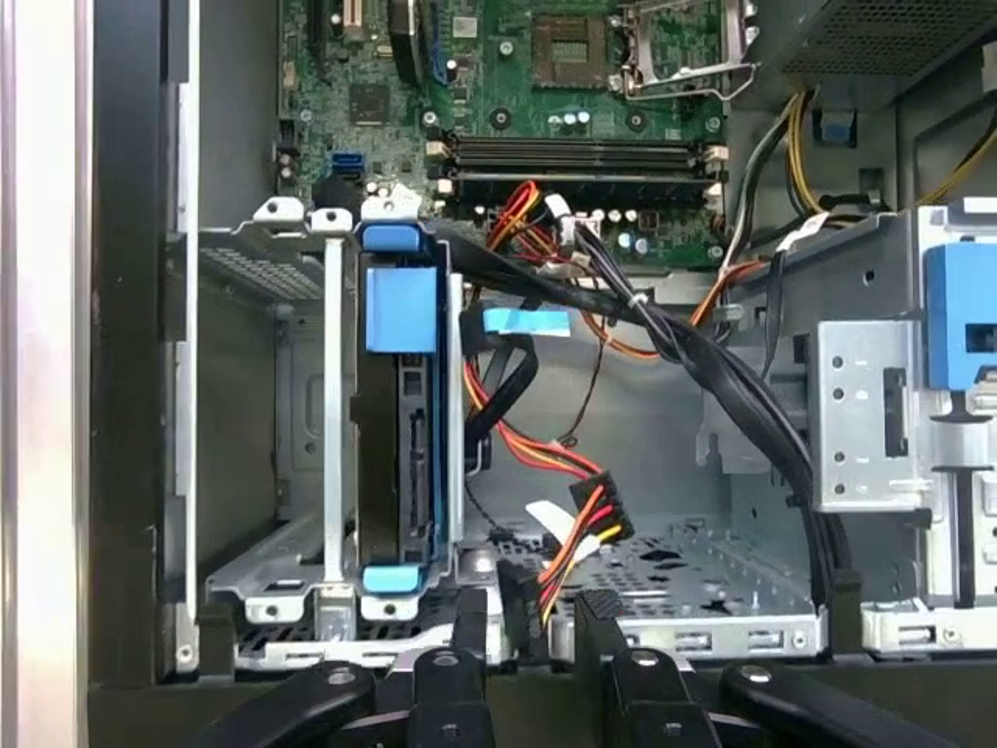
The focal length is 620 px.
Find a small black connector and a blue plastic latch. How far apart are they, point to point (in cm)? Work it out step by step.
Small black connector: pixel (583, 490), depth ≈ 21.6 cm
Blue plastic latch: pixel (960, 271), depth ≈ 18.7 cm
Gap in the image plane ≈ 13.3 cm
Depth gap = 21.6 - 18.7 = 2.9 cm
Distance = √(gap in the image plane² + depth gap²) = √(13.3² + 2.9²) = 13.6 cm
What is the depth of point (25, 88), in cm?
34.4
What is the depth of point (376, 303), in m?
0.192
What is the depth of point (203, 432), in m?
0.234
